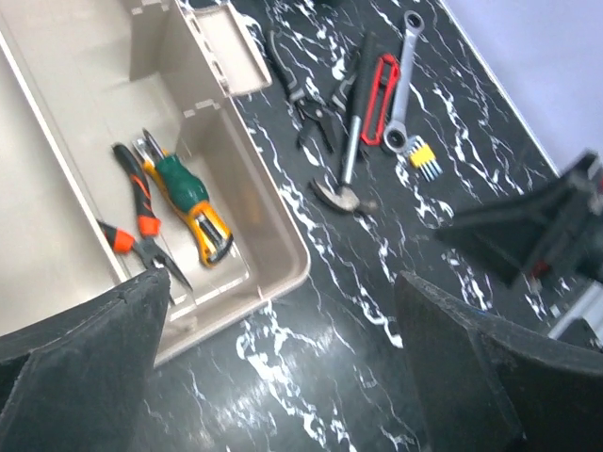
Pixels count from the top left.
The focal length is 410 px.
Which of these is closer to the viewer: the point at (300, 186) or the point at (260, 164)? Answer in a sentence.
For the point at (300, 186) versus the point at (260, 164), closer to the camera is the point at (260, 164).
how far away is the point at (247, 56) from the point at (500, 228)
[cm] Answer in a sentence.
Measured in 3D, the distance from the point at (500, 228) to the point at (247, 56) is 26.3 cm.
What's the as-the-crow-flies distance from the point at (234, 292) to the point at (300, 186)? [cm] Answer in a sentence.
The distance from the point at (234, 292) to the point at (300, 186) is 14.2 cm.
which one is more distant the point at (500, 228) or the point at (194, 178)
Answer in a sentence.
Out of the point at (500, 228) and the point at (194, 178), the one further from the camera is the point at (194, 178).
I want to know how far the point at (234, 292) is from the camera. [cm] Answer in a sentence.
The depth at the point at (234, 292) is 40.9 cm.
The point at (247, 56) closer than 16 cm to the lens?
no
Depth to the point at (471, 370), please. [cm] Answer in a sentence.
The z-distance from the camera to the point at (471, 370) is 8.9 cm.
